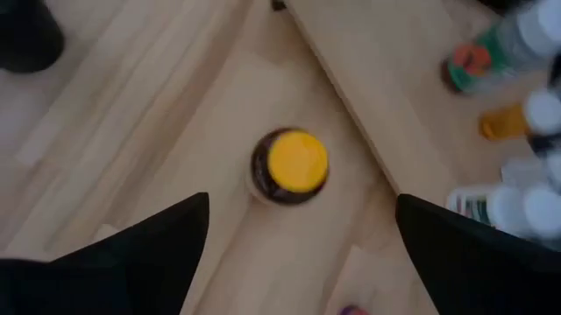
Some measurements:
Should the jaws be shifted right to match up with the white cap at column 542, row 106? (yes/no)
Yes.
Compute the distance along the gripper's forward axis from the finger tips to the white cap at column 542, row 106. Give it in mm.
203 millimeters.
